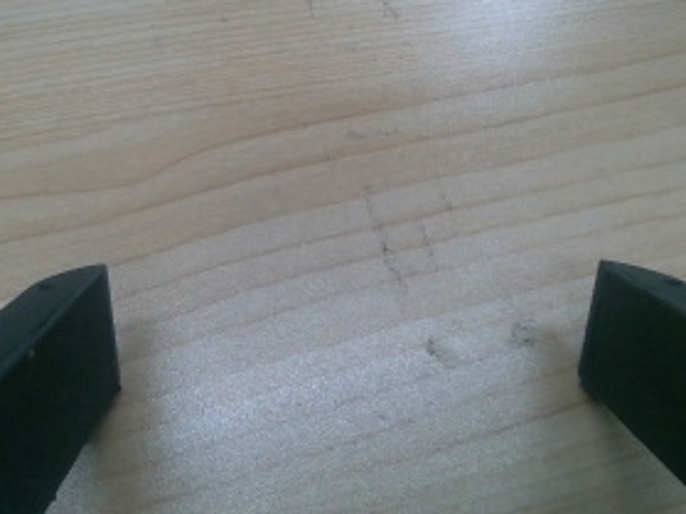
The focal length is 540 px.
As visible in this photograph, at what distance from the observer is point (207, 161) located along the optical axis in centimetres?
12.4

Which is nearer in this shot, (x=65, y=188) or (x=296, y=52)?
(x=65, y=188)

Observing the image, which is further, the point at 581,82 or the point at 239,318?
the point at 581,82

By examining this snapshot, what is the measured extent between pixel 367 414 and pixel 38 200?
86mm

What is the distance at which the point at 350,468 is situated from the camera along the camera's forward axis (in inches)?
3.78

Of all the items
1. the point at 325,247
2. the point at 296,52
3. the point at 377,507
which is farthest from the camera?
the point at 296,52

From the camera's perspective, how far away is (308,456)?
3.80 inches

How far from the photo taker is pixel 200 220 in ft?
0.382

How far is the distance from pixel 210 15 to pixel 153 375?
101mm

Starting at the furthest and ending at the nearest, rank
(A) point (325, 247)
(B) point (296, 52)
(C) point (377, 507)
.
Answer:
(B) point (296, 52) > (A) point (325, 247) > (C) point (377, 507)

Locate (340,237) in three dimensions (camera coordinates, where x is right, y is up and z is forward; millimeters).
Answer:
(-1, 4, 118)

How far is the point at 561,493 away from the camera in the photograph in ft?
0.321

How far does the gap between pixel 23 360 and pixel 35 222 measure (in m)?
0.065

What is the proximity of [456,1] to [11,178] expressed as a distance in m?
0.128

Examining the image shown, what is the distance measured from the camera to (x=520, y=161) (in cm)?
13.1

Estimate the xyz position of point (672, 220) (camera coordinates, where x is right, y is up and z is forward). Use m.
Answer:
(0.074, 0.008, 0.127)

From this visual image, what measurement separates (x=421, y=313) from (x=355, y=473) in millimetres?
34

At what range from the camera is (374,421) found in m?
0.100

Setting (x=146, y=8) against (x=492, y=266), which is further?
(x=146, y=8)

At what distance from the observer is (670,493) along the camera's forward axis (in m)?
0.100

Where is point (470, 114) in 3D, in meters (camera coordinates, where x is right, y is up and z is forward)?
(0.031, 0.036, 0.137)

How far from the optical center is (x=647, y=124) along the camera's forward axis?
14.0cm

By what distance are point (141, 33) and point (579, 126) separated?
0.384 ft
